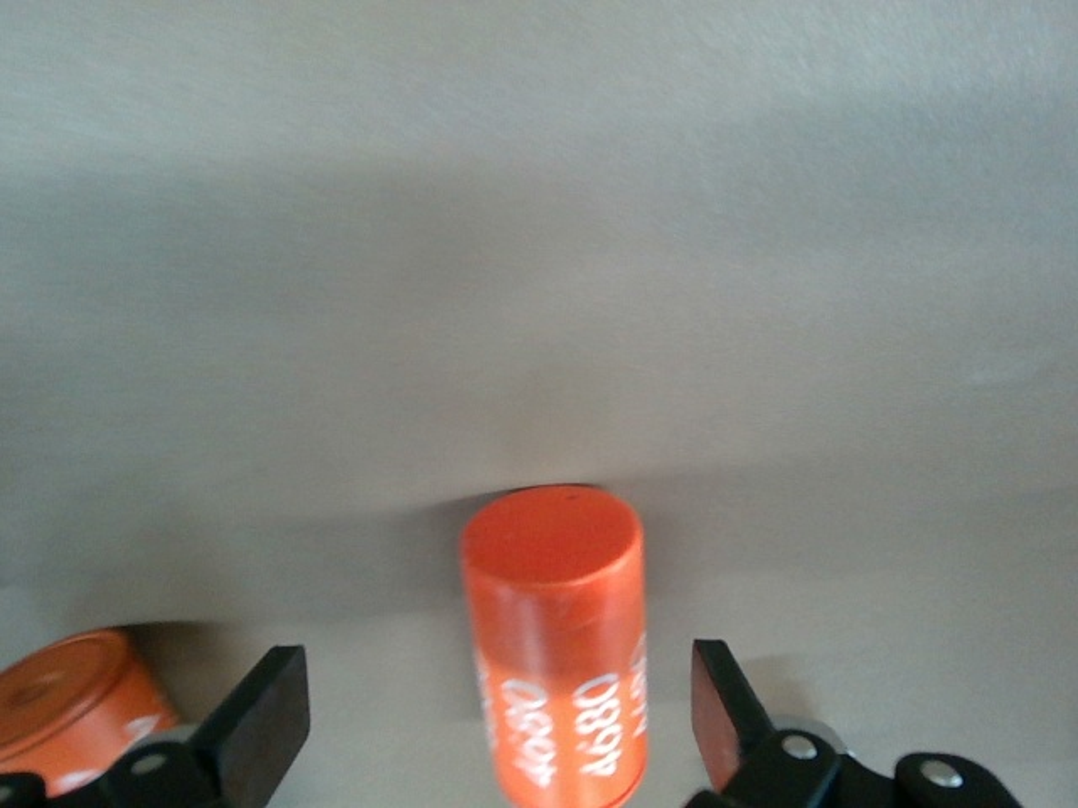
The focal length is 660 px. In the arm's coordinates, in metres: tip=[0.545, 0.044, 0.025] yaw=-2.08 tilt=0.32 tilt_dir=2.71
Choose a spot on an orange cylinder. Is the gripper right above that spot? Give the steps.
Orange cylinder: at (551, 554)
Where the gripper would land: (503, 657)
Error right in the image ≈ 0.013 m
Error up in the image ≈ 0.028 m
Image right, in the arm's axes = (cos(yaw), sin(yaw)) = (cos(-2.08), sin(-2.08)) = (-0.487, -0.873)
Image up, in the arm's axes = (-sin(yaw), cos(yaw)) = (0.873, -0.487)
Move = error right · image right + error up · image up = 0.013 · (-0.487, -0.873) + 0.028 · (0.873, -0.487) = (0.018, -0.025) m
Goal = tip + move = (0.545, 0.044) + (0.018, -0.025) = (0.563, 0.019) m
Length of the move = √(0.018² + (-0.025)²) = 0.031 m
Lined up (within 0.02 m)? 0.031 ≥ 0.02, so no
